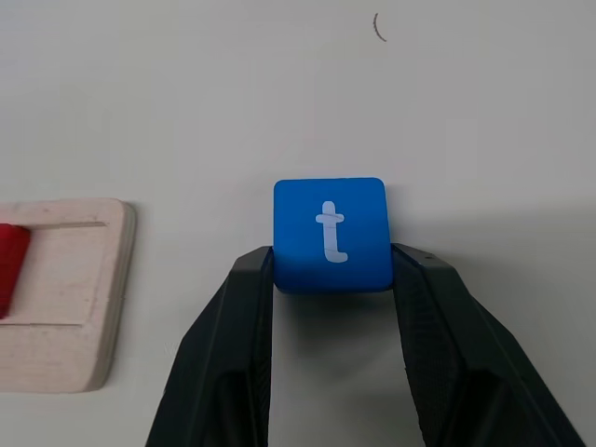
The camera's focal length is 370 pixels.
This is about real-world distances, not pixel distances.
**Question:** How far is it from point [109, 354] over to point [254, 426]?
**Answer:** 0.081 meters

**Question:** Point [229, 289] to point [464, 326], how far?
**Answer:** 0.044 meters

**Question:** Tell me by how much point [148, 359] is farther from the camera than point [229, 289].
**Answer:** 0.049 meters

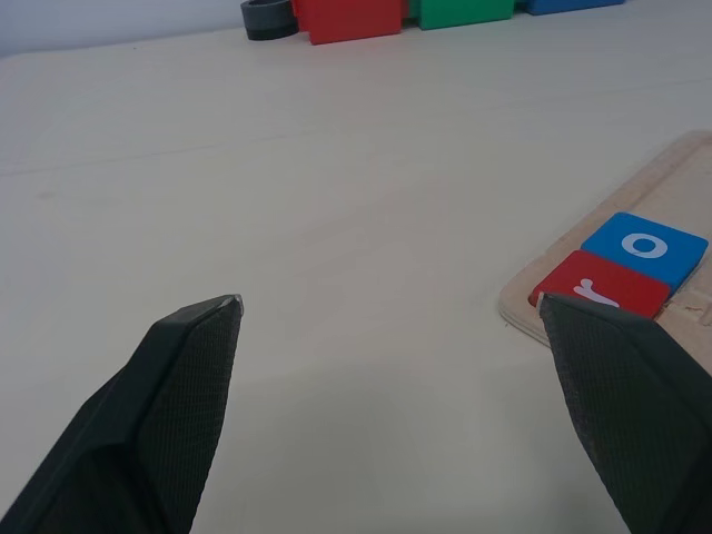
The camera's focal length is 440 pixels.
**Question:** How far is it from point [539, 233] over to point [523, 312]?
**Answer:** 0.054 meters

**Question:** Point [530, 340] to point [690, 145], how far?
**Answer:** 0.188 meters

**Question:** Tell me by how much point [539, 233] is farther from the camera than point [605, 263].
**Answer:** 0.027 meters

